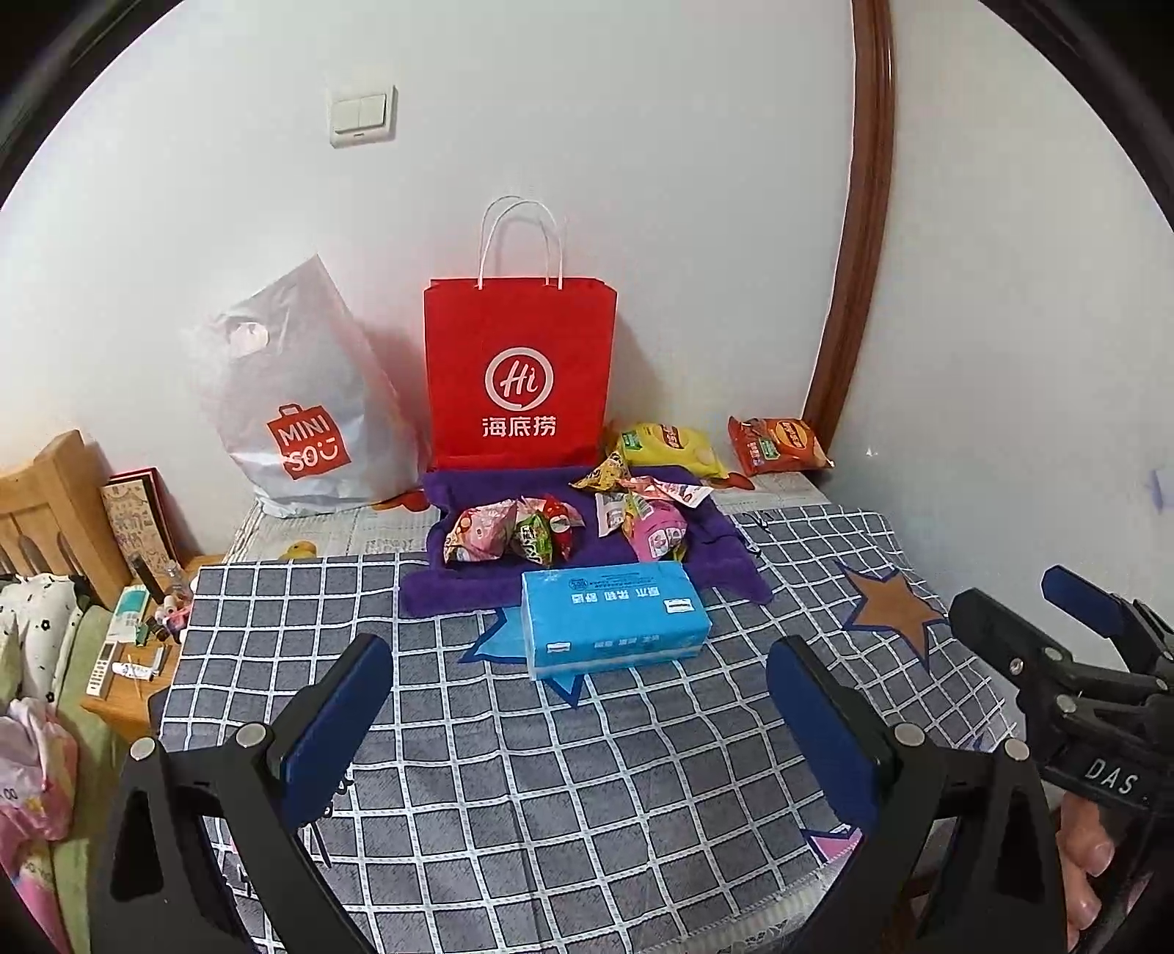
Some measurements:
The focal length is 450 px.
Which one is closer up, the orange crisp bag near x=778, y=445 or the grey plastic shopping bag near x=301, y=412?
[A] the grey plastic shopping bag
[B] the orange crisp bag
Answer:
A
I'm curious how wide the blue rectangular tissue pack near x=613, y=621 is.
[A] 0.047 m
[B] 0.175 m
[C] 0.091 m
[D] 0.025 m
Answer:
C
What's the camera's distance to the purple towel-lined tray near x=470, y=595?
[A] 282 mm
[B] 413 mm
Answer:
B
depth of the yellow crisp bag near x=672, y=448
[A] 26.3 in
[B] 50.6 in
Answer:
A
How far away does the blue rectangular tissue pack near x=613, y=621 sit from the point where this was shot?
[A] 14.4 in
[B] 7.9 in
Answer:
A
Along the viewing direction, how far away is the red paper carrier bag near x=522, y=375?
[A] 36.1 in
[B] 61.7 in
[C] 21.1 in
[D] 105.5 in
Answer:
C
